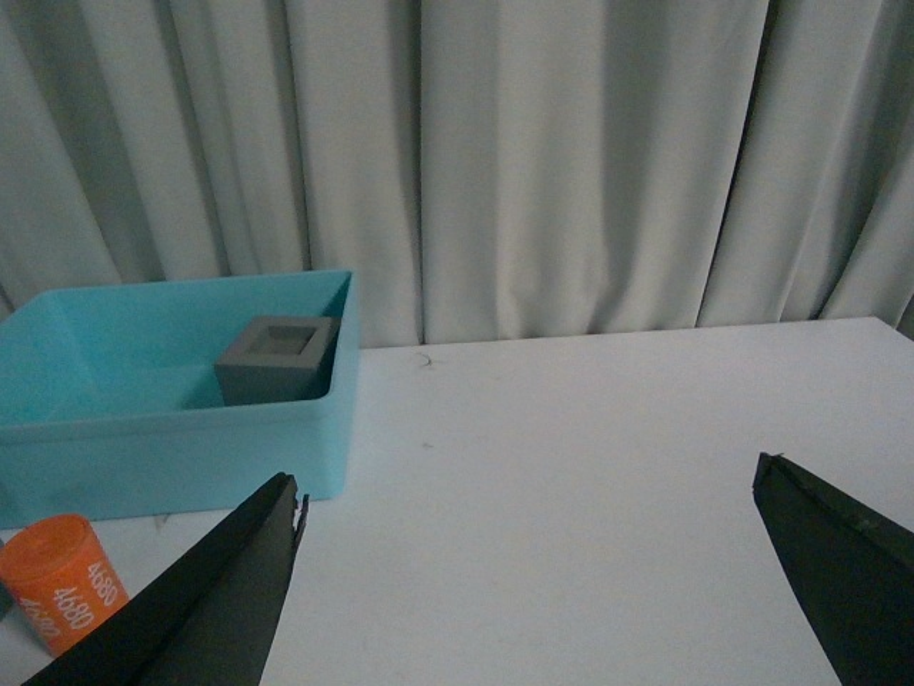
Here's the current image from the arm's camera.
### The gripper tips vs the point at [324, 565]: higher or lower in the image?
Higher.

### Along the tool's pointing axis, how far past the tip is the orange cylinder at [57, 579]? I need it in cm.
13 cm.

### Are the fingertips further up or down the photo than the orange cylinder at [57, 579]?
Up.

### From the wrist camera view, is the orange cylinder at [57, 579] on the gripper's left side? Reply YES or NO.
YES.

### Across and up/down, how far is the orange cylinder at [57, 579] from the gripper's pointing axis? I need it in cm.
Left: 23 cm, then down: 20 cm.

